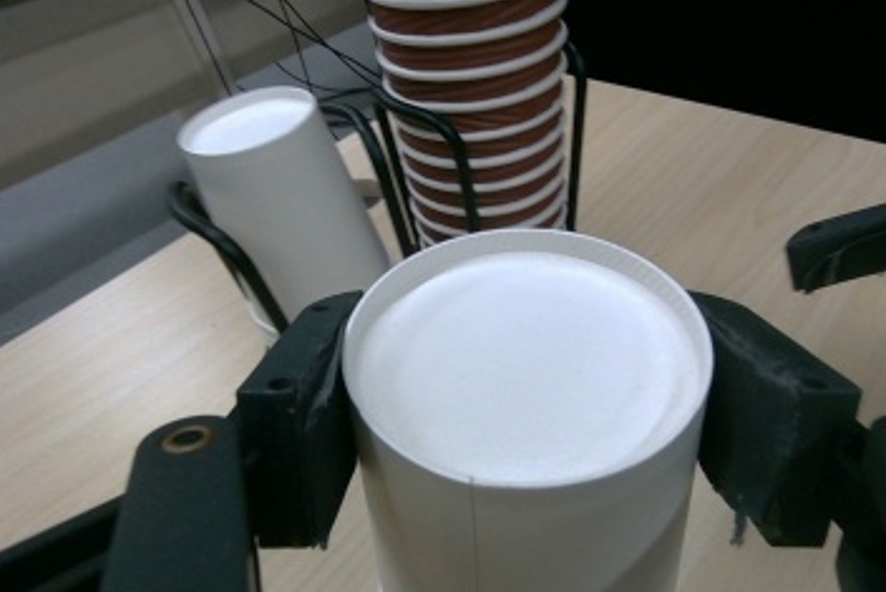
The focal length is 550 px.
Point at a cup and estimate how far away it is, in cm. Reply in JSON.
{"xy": [527, 366], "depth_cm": 8.3}
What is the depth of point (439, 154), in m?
0.26
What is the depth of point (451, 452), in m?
0.07
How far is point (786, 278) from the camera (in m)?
0.31
